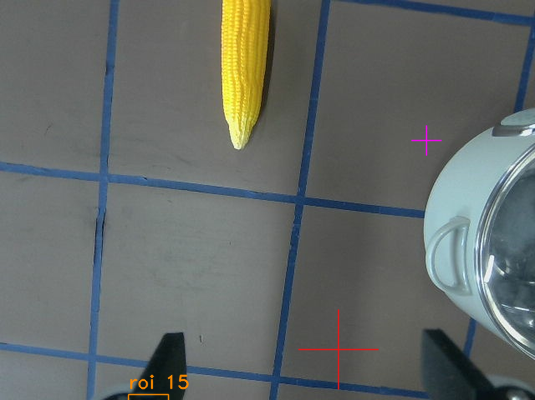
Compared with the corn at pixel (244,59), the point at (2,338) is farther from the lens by nine centimetres.
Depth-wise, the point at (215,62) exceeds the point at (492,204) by eleven centimetres.
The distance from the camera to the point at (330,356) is fifty centimetres.
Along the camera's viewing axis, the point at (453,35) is forty-four centimetres out.
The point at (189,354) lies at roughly fifty centimetres from the camera.
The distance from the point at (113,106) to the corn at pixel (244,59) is seventeen centimetres.
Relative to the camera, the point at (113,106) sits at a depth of forty-six centimetres.
